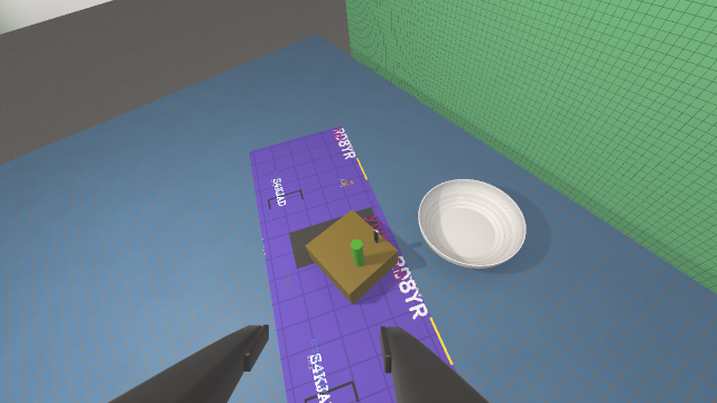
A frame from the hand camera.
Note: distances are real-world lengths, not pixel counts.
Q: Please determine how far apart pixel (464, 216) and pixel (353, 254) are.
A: approximately 23.0 centimeters
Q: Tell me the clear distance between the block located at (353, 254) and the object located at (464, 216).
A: approximately 4.8 centimeters
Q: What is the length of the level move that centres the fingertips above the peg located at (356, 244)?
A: approximately 17.1 centimeters
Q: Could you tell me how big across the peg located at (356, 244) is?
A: approximately 1.6 centimeters
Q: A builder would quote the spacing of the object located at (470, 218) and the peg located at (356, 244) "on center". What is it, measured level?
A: approximately 19.1 centimeters
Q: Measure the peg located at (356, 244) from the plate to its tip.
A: approximately 5.6 centimeters
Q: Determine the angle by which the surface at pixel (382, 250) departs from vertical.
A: approximately 90 degrees
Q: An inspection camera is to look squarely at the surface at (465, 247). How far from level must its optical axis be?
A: approximately 90 degrees
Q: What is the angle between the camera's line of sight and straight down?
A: approximately 37 degrees
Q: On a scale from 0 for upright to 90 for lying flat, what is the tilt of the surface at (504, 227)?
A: approximately 53 degrees
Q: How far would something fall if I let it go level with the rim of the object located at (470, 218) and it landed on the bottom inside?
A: approximately 4.1 centimeters
